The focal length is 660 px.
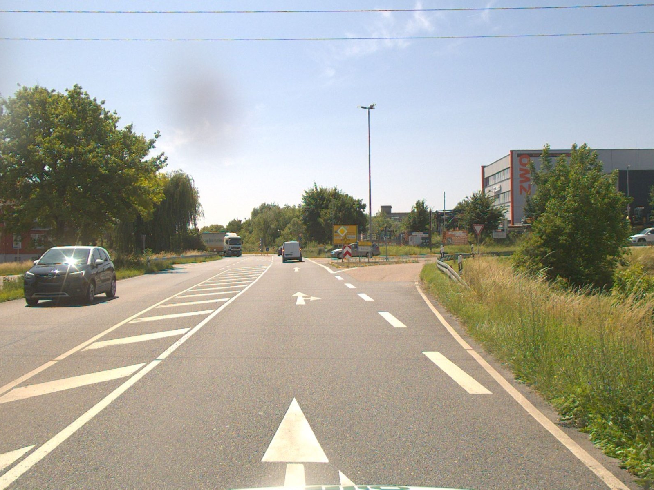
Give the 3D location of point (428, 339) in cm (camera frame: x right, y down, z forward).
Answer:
(167, 150, 1095)

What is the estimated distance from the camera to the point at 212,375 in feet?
26.0

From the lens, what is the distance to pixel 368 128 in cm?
5972

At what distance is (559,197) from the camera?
44201mm

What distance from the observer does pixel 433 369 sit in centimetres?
832

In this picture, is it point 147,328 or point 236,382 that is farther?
point 147,328

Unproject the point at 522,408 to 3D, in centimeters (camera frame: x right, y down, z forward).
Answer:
(188, 150, 636)

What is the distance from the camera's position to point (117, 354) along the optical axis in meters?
9.52

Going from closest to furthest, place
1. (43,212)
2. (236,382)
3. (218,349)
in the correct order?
(236,382) → (218,349) → (43,212)

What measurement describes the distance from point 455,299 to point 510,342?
24.0ft

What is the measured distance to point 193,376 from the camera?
785 cm

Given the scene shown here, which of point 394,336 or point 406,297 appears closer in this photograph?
point 394,336

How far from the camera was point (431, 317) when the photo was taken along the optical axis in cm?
1399

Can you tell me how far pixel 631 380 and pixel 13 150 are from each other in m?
42.8

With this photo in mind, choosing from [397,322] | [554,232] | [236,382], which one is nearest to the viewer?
[236,382]

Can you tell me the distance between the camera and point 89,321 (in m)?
13.5

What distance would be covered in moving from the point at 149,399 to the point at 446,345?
17.2 ft

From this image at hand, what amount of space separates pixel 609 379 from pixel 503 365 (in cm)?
327

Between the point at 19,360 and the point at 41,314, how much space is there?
6.75m

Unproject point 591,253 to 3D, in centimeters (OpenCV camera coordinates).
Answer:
(1825, 55, 4567)

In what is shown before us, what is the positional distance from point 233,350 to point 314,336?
75.8 inches

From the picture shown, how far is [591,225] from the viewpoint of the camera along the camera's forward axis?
45.3 m

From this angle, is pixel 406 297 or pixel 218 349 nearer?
pixel 218 349
